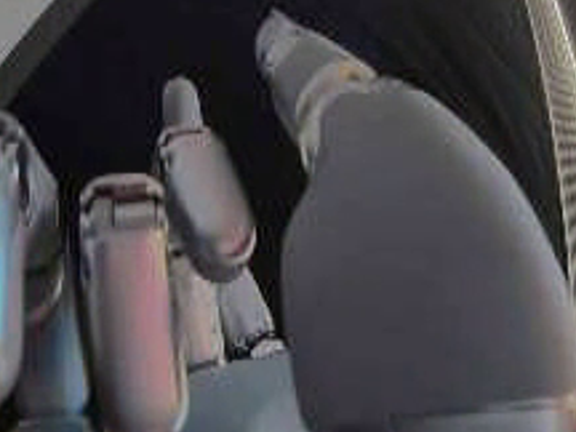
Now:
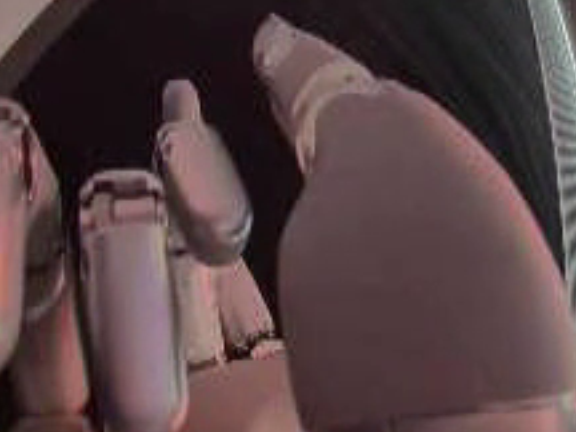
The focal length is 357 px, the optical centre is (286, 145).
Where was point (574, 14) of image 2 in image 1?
[570, 4]
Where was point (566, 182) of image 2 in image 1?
[566, 174]
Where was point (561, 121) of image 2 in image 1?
[560, 113]
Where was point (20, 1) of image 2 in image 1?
[3, 23]
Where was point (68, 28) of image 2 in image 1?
[55, 45]
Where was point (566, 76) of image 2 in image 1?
[564, 65]
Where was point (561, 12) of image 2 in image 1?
[557, 1]
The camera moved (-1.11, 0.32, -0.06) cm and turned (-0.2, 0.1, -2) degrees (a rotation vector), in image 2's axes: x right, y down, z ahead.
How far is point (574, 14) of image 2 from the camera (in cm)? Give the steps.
Same point in image 1: (570, 4)
Lens distortion: too large to triangulate
Depth ≈ 195.7 cm
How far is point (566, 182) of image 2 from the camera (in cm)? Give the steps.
Same point in image 1: (566, 174)
Lens distortion: too large to triangulate
Depth ≈ 164.7 cm
